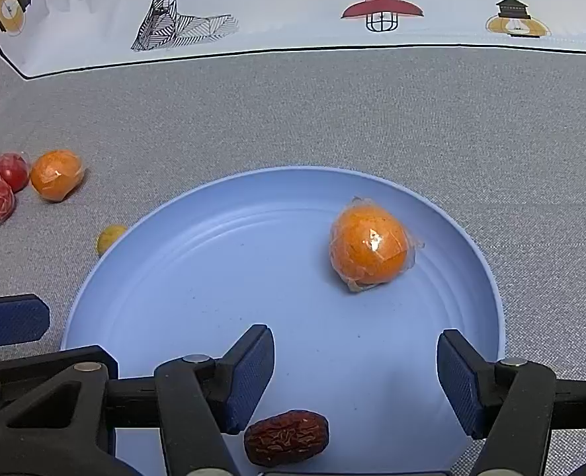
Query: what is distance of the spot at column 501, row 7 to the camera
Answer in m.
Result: 0.441 m.
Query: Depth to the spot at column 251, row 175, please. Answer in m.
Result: 0.281 m.
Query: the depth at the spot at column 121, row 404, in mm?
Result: 91 mm.
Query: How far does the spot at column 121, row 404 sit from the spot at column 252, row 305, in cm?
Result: 15.7 cm.
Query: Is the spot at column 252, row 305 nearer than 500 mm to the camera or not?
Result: Yes.
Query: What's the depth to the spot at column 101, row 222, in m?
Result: 0.316 m.
